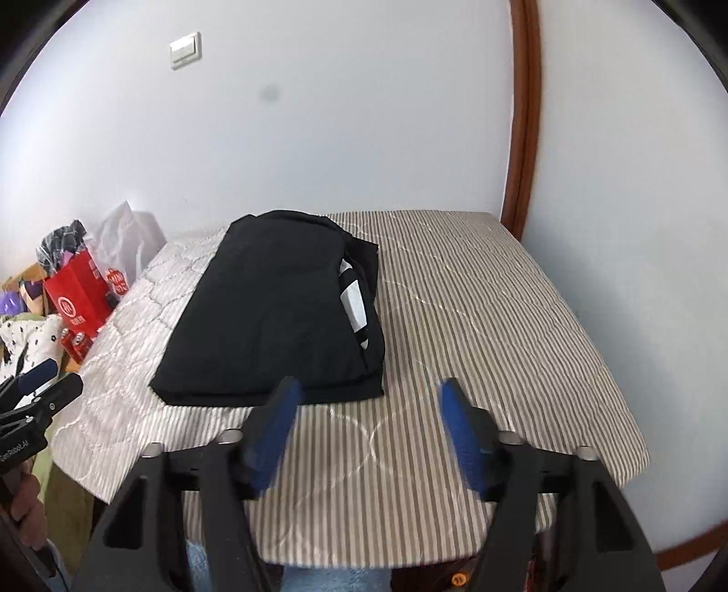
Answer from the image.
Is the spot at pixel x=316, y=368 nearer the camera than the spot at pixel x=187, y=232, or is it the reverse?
The closer one is the spot at pixel x=316, y=368.

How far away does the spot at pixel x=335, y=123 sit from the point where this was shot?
Close to 51 centimeters.

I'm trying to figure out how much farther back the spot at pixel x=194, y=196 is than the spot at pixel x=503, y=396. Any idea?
The gap is 30 centimeters.

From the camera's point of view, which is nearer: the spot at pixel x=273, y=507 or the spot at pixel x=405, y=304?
The spot at pixel x=273, y=507 is closer to the camera.

